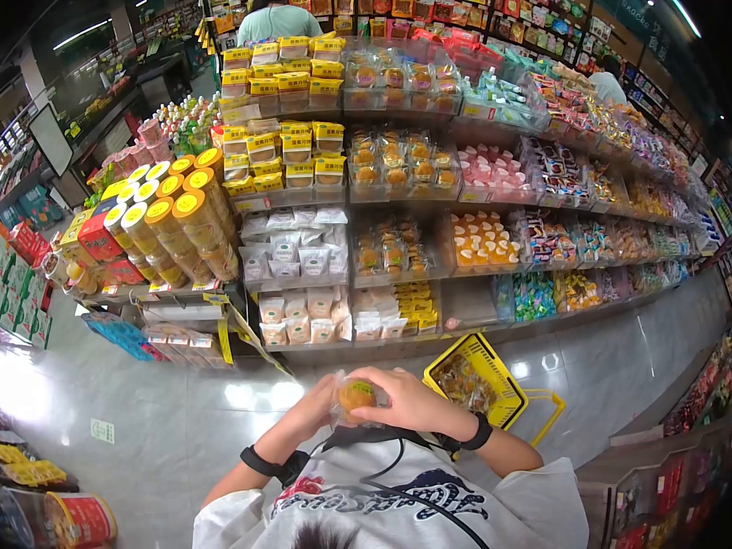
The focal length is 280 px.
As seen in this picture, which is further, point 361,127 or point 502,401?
point 502,401

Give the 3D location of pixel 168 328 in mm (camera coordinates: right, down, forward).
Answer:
(-738, 201, 851)

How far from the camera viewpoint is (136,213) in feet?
1.56

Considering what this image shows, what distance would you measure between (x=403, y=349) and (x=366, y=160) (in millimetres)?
943

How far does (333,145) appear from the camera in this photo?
623 mm

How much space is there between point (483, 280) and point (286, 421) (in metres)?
0.94

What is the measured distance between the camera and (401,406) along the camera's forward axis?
1.062ft

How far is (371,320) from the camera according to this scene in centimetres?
87.9

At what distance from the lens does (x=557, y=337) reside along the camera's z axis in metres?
1.56

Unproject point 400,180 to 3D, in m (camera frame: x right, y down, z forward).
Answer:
(0.085, -0.228, 0.656)

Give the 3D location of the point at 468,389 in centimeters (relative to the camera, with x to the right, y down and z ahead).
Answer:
(44.6, 49.1, 108.4)

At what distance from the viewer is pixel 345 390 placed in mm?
364

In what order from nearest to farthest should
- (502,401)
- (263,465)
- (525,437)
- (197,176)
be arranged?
(263,465) < (197,176) < (502,401) < (525,437)

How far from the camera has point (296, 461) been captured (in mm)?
360

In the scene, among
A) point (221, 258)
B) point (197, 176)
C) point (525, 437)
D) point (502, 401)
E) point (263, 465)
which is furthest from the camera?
point (525, 437)

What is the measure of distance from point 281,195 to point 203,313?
1.651ft

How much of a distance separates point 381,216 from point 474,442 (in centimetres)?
72.2

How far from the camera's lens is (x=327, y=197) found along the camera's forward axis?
69.7 cm

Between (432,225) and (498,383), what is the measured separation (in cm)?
71.2

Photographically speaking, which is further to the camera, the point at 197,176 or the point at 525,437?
the point at 525,437

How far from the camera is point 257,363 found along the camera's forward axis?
52.60 inches

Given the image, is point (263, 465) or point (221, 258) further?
point (221, 258)

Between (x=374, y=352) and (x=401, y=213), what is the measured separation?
0.68 metres
